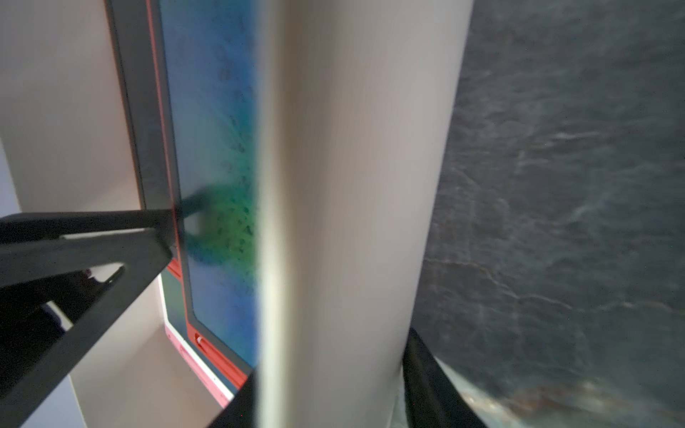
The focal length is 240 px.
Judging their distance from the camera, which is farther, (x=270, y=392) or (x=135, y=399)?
(x=135, y=399)

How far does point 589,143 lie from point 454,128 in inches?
1.29

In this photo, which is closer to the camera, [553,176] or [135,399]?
[553,176]

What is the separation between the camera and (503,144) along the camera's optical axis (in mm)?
71

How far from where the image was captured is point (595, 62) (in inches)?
2.29

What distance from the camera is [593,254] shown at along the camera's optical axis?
6.5 cm

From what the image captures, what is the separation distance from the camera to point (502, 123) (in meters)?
0.071

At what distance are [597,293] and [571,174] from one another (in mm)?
31

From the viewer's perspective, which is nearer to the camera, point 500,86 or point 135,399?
point 500,86

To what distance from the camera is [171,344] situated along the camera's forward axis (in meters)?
0.232

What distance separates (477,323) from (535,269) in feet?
0.086

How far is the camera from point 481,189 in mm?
77

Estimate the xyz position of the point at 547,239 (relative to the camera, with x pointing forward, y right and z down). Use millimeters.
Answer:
(70, 59, 9)

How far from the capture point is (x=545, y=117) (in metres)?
0.065

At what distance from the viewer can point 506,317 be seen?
7.9 centimetres

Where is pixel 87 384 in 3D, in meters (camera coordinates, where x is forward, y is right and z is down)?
(0.197, -0.211, 0.135)

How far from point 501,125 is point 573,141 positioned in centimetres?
1.7
